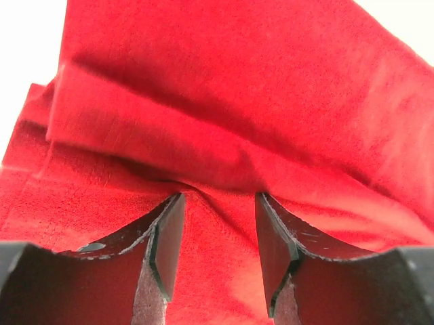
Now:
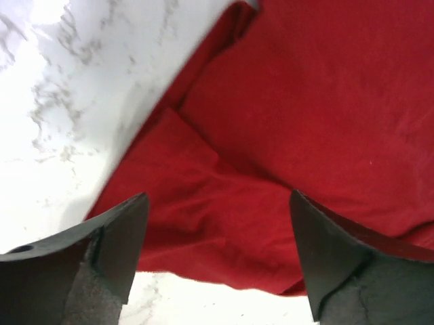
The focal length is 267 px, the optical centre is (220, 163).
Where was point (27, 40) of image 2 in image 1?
out of view
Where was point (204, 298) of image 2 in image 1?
out of view
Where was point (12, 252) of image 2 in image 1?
on the gripper
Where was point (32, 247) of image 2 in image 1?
on the gripper
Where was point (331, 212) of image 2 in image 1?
on the gripper
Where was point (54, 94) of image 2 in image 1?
out of view
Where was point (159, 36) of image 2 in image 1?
out of view
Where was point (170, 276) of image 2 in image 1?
out of view
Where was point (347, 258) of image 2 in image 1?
on the gripper
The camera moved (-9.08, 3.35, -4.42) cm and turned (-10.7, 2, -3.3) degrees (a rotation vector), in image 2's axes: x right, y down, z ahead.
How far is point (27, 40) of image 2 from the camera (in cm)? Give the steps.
Same point in image 1: out of view, so can't triangulate
Depth ≈ 11.9 cm
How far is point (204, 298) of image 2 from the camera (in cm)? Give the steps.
Same point in image 1: out of view, so can't triangulate
Depth ≈ 30.0 cm
